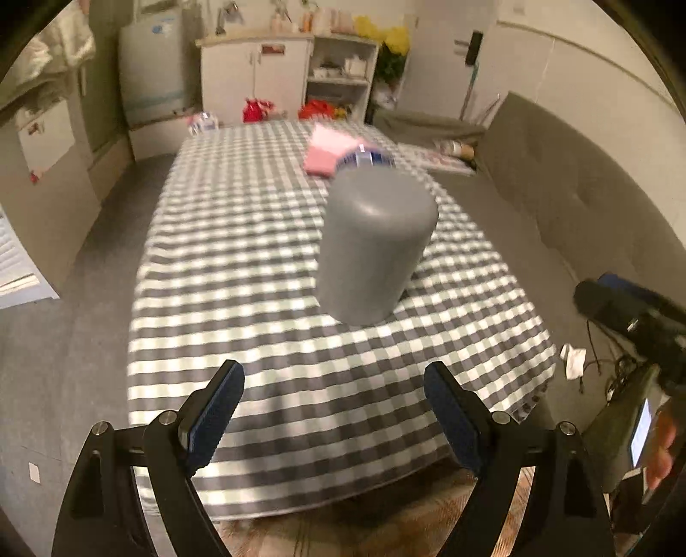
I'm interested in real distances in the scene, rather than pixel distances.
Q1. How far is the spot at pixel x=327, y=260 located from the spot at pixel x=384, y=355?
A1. About 8.1 centimeters.

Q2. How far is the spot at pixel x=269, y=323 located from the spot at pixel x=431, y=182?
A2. About 33.2 centimeters.

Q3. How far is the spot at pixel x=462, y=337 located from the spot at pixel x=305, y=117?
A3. About 178.8 centimeters.

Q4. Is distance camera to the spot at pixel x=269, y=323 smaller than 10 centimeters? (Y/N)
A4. N

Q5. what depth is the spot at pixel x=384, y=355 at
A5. Approximately 18.8 centimeters.

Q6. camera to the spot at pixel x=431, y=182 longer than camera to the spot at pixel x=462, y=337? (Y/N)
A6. Y

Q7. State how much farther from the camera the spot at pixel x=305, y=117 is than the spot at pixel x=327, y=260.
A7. My estimate is 131.1 centimeters.

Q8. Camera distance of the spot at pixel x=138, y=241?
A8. The camera is 88.1 centimeters from the spot at pixel x=138, y=241.

